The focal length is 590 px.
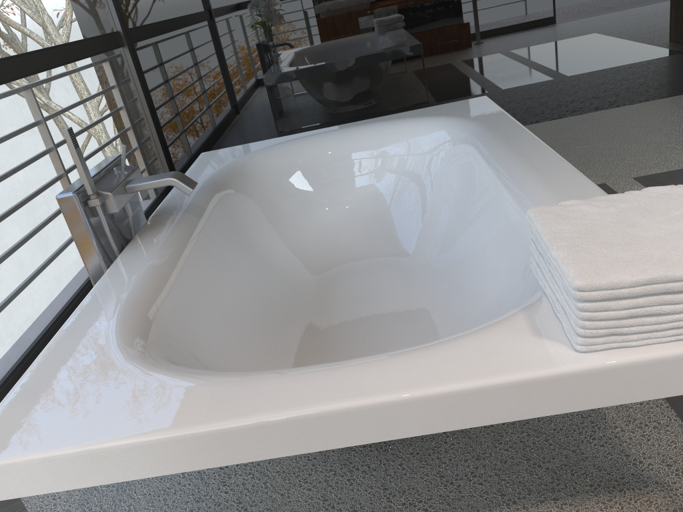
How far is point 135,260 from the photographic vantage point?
1.67 m

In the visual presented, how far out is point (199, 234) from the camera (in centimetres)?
190

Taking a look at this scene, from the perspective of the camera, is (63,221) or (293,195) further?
(63,221)

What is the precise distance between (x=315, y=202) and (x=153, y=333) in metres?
1.31

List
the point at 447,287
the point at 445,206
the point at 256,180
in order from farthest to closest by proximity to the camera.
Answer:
1. the point at 256,180
2. the point at 445,206
3. the point at 447,287

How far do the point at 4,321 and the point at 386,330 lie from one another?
6.79 feet

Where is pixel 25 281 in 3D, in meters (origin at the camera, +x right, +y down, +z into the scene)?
(-2.30, 0.22, 4.30)

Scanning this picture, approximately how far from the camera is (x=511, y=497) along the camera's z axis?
131cm

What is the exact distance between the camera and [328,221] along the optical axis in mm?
2566

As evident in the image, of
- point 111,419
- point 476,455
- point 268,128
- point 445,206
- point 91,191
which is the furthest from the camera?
point 268,128

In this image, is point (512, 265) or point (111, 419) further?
point (512, 265)

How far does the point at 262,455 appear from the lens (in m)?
0.96

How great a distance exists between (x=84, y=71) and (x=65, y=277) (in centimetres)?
173

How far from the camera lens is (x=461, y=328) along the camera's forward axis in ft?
5.83

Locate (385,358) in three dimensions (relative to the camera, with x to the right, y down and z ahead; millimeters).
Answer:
(75, 185, 1011)

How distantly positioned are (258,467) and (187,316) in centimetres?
44

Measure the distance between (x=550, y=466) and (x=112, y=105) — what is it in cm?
621

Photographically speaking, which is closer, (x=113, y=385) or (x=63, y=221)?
(x=113, y=385)

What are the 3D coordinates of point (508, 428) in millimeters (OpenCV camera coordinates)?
(422, 450, 1494)

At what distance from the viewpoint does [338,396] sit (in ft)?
3.09

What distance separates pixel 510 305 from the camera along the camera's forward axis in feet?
4.99

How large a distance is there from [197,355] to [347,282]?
914 mm

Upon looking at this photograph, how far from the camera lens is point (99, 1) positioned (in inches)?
258
